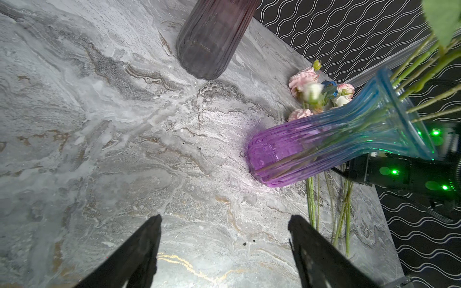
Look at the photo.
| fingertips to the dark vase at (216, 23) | Left 0.02 metres, up 0.12 metres, forward 0.22 metres. |
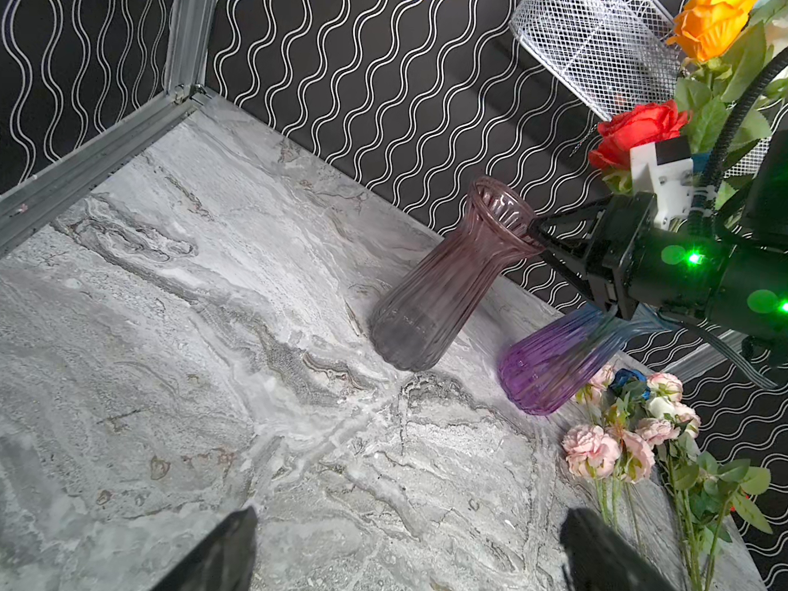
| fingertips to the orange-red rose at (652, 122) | Right 0.22 metres, up 0.08 metres, forward 0.33 metres. |
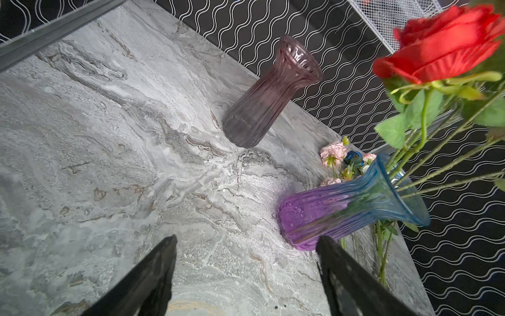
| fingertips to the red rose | Right 0.16 metres, up 0.10 metres, forward 0.10 metres. |
